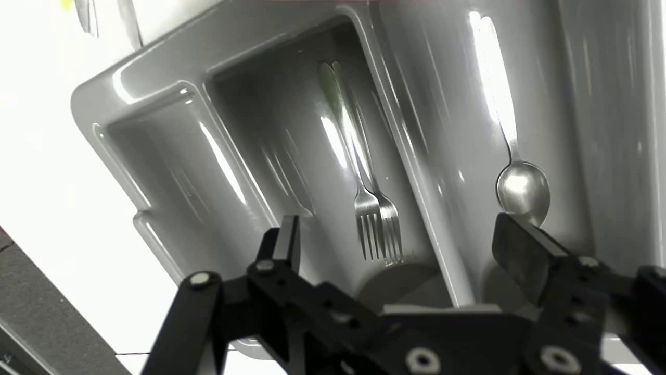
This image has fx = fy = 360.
* **true distance the spoon at x=505, y=115 to the grey utensil organizer at x=171, y=63:** 25.6 centimetres
* **point x=575, y=200 → point x=648, y=217 length:** 6.9 centimetres
* **the spoon at x=505, y=115 distance from viewpoint:** 28.9 centimetres
* **point x=653, y=49 depth value:** 17.4 centimetres
* **estimated depth of point x=187, y=148:** 37.1 centimetres
* **depth of the grey utensil organizer at x=171, y=63:** 24.4 centimetres
* **range to point x=117, y=334:** 67.8 centimetres
* **straight-line distance point x=653, y=49 to point x=396, y=222:** 23.7 centimetres
